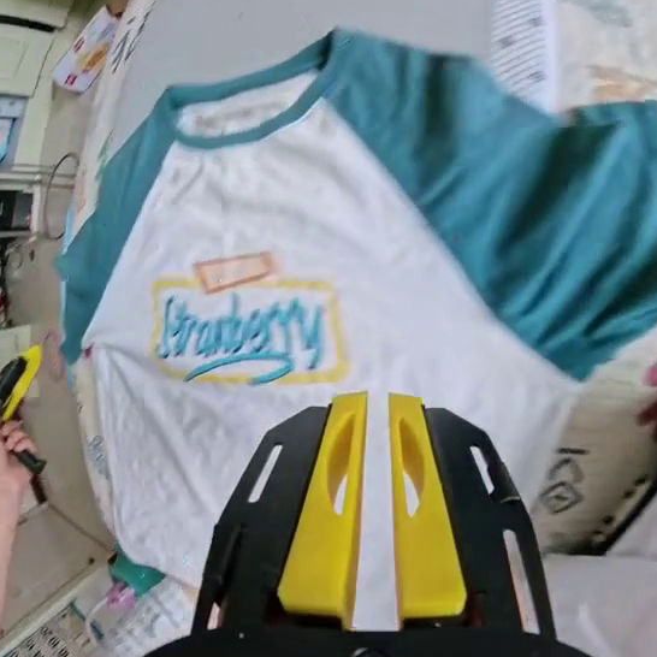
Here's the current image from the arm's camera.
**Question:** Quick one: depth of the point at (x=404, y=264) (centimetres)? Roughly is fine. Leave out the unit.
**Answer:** 30

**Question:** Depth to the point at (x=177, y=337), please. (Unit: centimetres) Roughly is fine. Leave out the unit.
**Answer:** 41

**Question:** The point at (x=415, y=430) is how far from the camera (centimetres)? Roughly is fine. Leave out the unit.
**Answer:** 9

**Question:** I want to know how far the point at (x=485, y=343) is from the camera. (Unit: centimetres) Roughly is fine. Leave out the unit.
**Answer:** 28

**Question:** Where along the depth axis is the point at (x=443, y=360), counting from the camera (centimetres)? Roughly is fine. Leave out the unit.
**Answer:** 29

